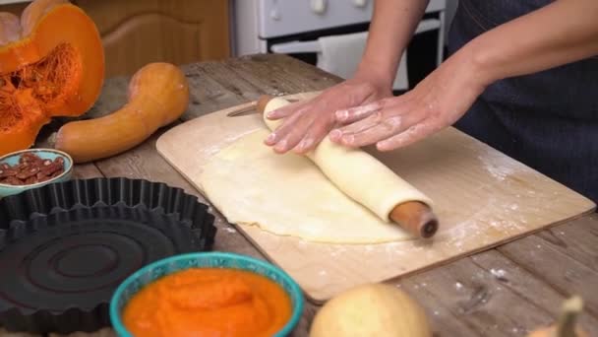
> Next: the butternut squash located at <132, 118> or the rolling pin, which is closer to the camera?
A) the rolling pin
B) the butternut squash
A
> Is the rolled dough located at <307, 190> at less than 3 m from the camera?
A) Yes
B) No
A
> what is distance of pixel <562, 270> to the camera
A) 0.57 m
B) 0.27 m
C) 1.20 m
C
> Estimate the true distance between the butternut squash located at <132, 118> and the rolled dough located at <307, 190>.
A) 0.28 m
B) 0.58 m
A
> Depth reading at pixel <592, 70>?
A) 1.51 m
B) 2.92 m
A
